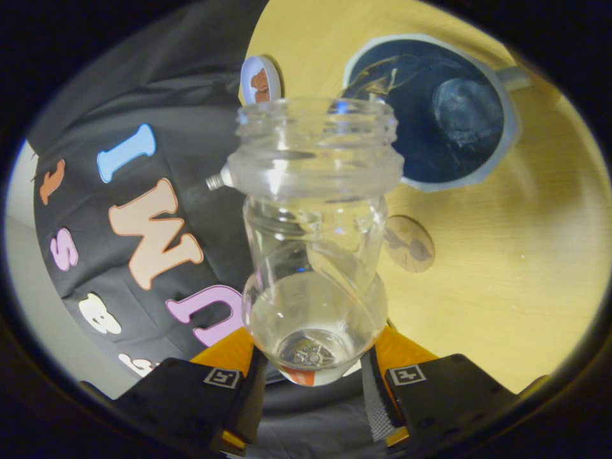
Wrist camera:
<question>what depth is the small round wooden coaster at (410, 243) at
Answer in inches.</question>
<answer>9.9 in</answer>
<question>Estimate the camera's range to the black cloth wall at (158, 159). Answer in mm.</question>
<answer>579 mm</answer>
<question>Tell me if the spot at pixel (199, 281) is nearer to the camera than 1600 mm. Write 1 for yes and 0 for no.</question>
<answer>1</answer>
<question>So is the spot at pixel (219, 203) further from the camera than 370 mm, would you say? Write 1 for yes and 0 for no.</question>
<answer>1</answer>
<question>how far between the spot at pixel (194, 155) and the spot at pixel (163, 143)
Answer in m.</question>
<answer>0.161 m</answer>
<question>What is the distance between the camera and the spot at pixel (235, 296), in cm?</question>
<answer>68.8 cm</answer>
